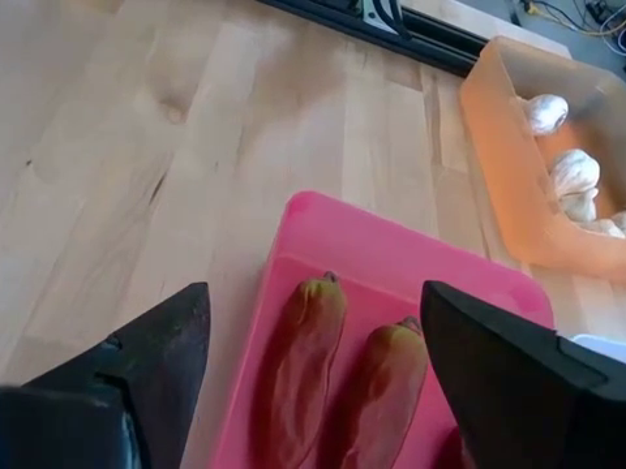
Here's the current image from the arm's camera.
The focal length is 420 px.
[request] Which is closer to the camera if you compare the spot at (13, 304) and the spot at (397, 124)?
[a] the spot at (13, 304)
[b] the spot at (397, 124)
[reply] [a]
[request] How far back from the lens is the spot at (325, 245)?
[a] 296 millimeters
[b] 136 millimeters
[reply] [a]
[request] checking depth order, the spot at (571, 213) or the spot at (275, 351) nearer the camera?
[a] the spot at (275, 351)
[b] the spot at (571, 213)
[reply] [a]
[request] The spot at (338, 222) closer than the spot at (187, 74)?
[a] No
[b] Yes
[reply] [b]
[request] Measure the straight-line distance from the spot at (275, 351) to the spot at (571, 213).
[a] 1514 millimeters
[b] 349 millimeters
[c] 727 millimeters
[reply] [b]
